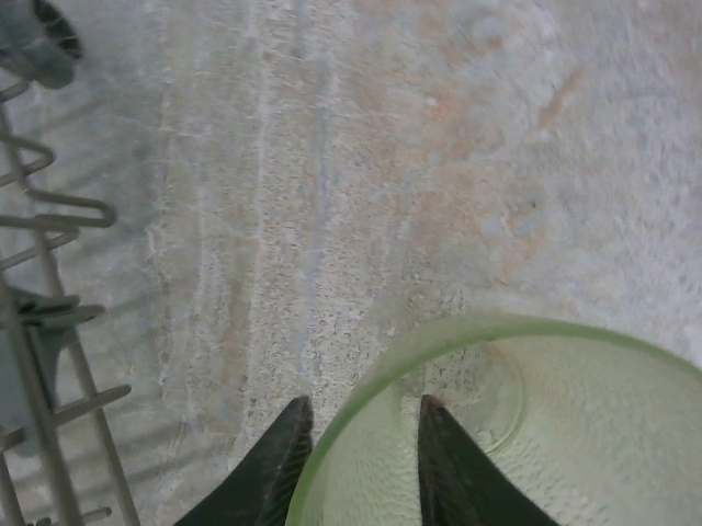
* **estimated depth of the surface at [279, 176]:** 0.185 meters.
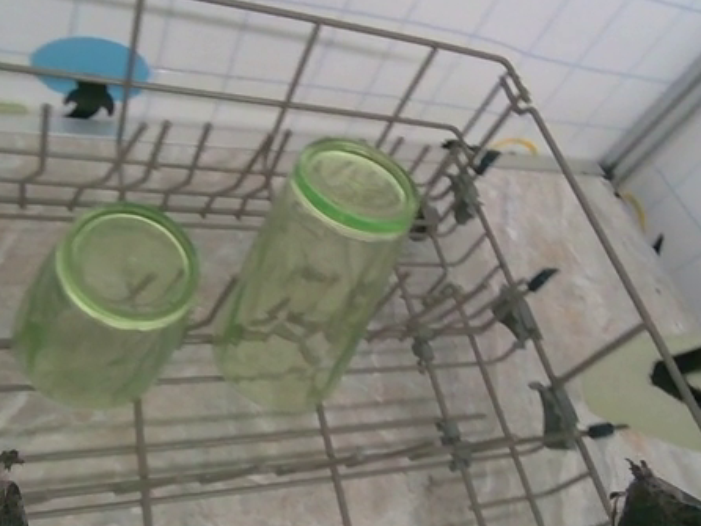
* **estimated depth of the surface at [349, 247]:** 0.274 meters.
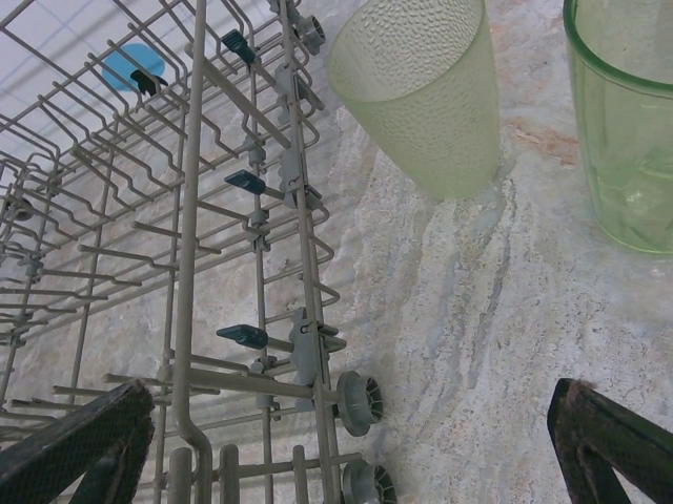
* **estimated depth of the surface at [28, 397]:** 0.422 meters.
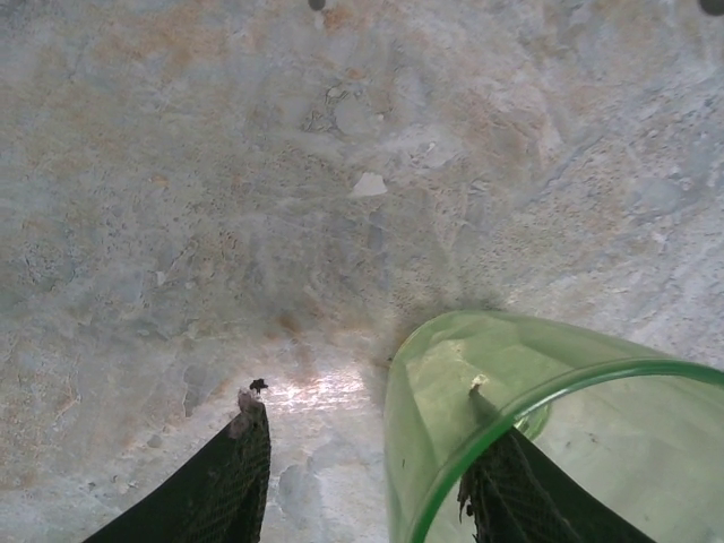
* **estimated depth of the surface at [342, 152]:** 0.151 meters.
